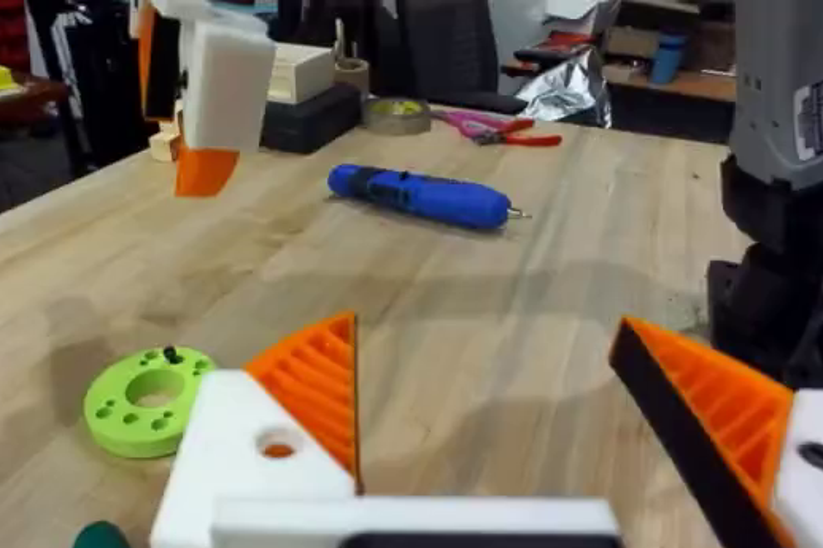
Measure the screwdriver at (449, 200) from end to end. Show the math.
Actual span ~ 22.3 cm
Endpoints: (330, 177), (527, 216)
Span in the image = sqrt((527 - 330)**2 + (216 - 177)**2) = 201 px
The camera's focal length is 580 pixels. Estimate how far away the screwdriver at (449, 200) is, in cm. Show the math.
Distance = focal length * actual span / span in the image = 580 * 22.3 / 201 = 64.3 cm
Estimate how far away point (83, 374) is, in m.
0.420
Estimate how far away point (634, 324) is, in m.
0.182
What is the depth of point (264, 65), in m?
0.254
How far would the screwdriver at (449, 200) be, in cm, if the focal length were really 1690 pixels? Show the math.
Distance = focal length * actual span / span in the image = 1690 * 22.3 / 201 = 187.5 cm
